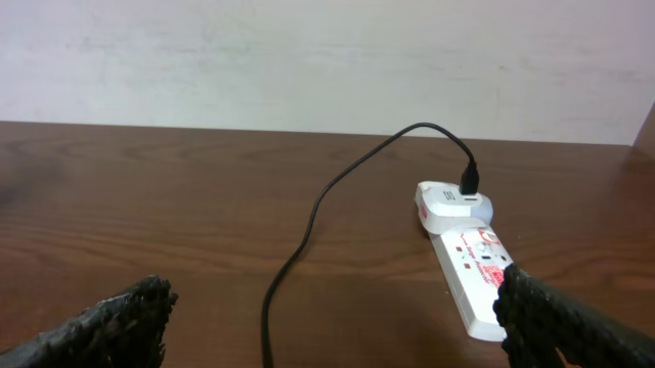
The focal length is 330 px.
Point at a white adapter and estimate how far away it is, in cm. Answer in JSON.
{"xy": [455, 215], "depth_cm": 32.9}
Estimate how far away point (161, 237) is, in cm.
36.0
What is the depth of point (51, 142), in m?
0.55
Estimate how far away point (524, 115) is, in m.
0.60
